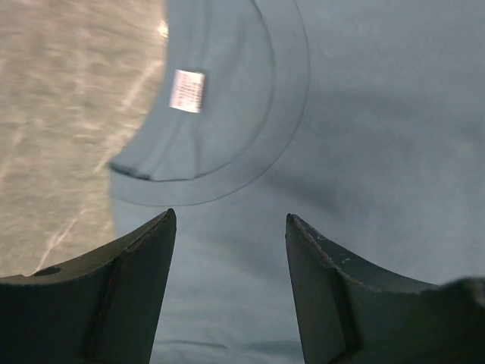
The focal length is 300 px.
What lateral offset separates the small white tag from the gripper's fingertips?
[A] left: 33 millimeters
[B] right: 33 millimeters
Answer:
A
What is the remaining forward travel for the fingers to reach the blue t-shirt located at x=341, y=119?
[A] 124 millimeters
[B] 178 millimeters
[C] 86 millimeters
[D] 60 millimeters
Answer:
C
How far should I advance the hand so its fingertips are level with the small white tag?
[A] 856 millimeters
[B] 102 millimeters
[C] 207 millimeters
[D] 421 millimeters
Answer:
B
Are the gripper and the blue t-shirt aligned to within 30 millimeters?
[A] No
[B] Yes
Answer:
A
